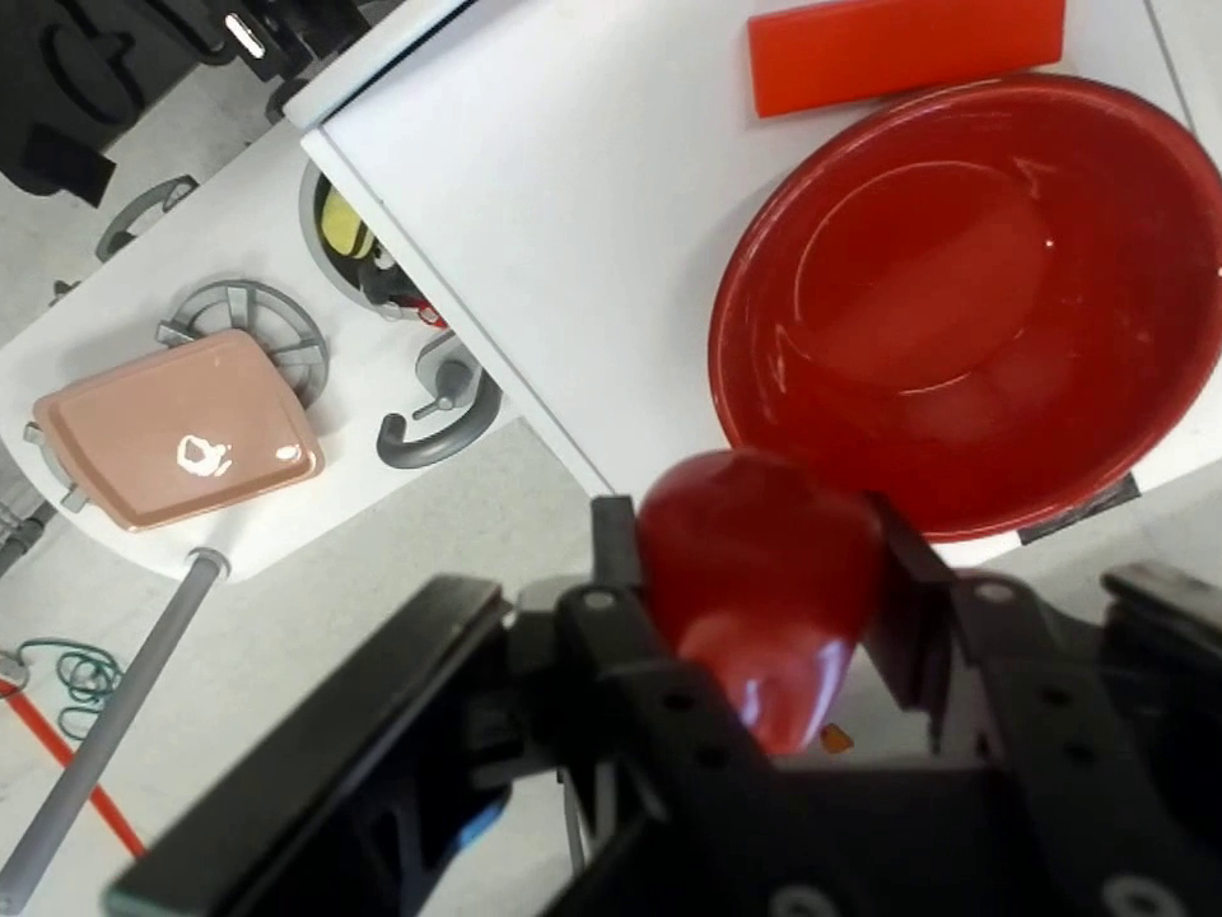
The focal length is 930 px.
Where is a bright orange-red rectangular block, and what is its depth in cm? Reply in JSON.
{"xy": [847, 49], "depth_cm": 28.9}
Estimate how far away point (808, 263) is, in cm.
32.9
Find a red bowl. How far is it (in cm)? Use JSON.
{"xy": [983, 282], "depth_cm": 33.2}
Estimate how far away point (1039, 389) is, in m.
0.338
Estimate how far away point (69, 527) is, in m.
1.461
